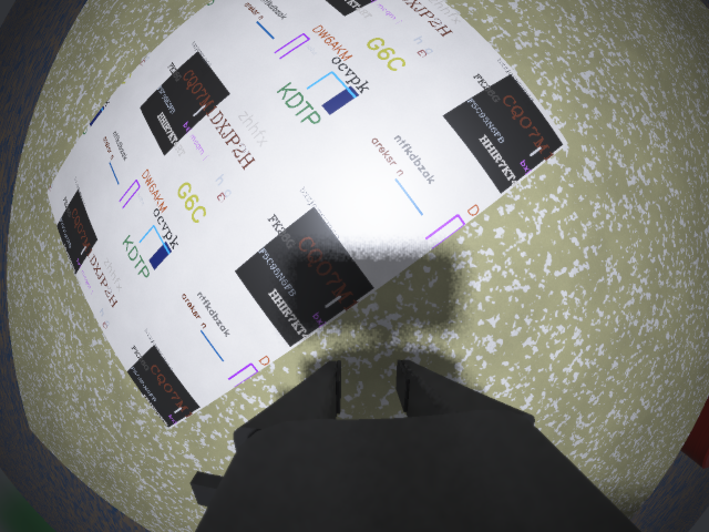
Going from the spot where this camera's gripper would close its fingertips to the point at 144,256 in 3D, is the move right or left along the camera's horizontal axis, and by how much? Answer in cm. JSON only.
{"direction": "left", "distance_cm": 12.7}

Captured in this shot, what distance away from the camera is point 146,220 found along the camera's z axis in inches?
5.64

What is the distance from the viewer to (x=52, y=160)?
0.480ft

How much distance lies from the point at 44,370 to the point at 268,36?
33.8 centimetres

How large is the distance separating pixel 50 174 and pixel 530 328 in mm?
352

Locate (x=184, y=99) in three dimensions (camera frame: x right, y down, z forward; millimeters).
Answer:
(-97, -95, 136)

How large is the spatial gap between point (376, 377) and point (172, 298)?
0.385 ft

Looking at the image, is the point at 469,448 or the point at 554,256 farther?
the point at 554,256

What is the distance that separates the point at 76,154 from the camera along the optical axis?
0.144 m

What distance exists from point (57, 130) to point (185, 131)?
15.7 cm

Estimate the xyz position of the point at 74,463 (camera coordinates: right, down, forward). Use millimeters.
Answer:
(-309, 219, 178)

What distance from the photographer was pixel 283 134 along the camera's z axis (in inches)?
5.29

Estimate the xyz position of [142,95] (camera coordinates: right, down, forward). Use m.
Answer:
(-0.134, -0.107, 0.137)

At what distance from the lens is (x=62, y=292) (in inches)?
6.09

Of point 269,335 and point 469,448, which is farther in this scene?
point 269,335

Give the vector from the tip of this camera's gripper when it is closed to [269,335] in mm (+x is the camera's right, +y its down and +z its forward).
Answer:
(-49, -17, 8)

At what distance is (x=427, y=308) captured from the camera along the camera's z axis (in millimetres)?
138

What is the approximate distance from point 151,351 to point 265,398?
0.257ft

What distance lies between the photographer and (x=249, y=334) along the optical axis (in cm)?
14.4

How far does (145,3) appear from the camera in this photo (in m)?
0.130

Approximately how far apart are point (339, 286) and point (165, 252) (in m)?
0.098

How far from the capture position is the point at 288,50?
130 mm

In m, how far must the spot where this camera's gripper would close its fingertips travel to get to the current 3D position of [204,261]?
0.100
